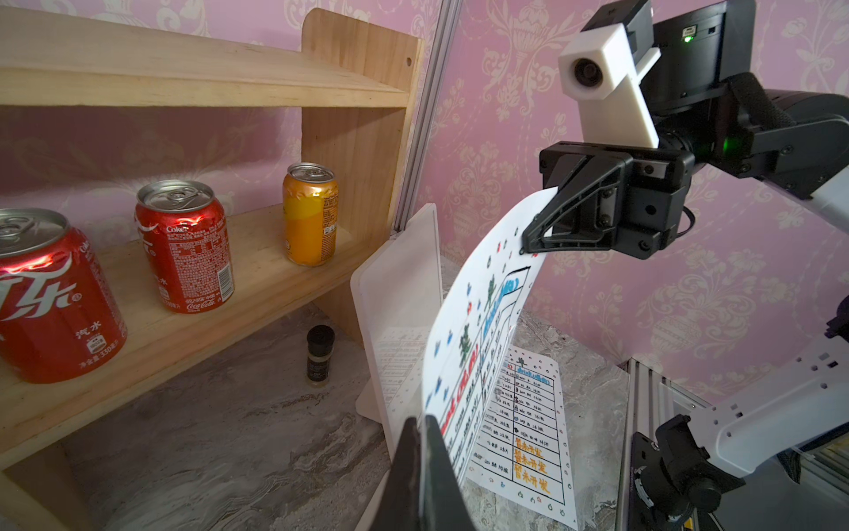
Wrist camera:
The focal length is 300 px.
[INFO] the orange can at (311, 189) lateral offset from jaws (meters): 0.125 left
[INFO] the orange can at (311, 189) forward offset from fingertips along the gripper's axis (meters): 0.275
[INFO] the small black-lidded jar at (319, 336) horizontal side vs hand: left
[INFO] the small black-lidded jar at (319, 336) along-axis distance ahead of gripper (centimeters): 29.6
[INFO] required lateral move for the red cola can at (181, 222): left
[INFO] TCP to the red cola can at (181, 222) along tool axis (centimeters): 17.3
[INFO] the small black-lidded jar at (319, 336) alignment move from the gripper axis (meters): 0.155 left, 0.214 down
